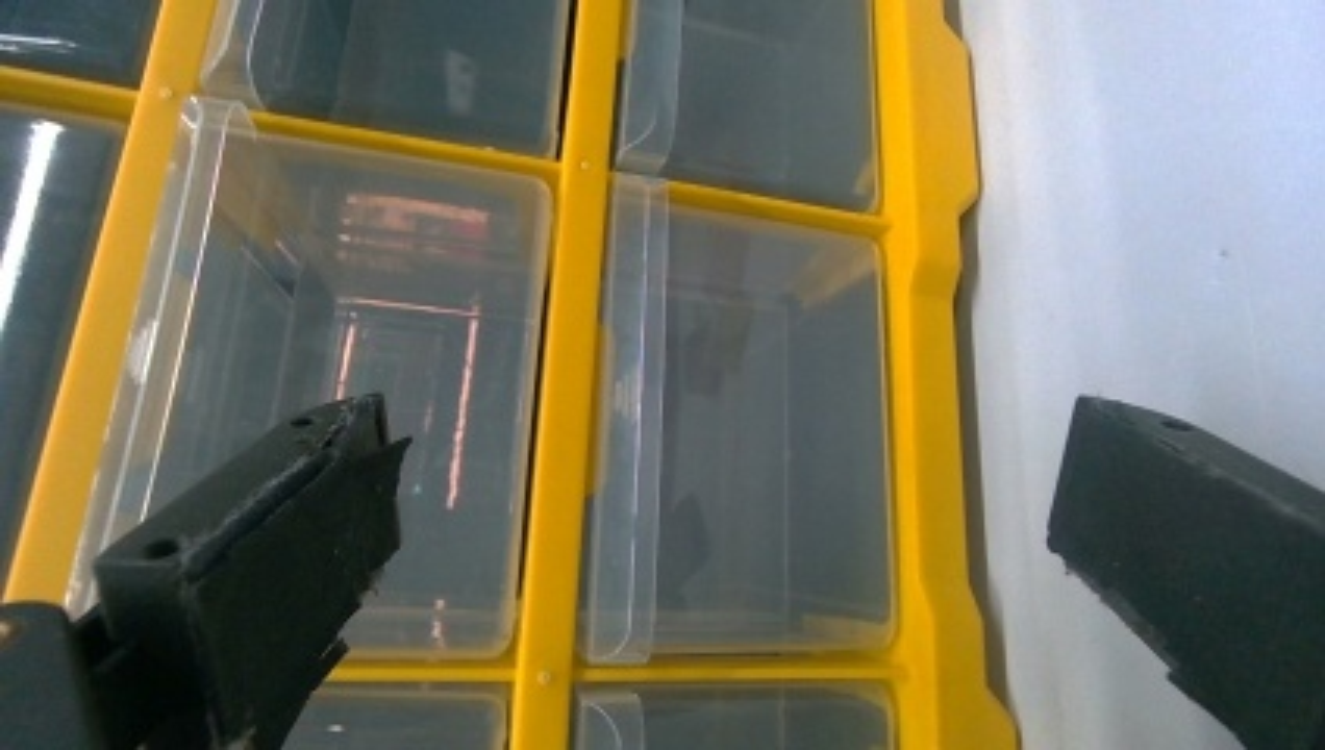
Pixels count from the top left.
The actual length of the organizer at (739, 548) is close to 0.11 m.
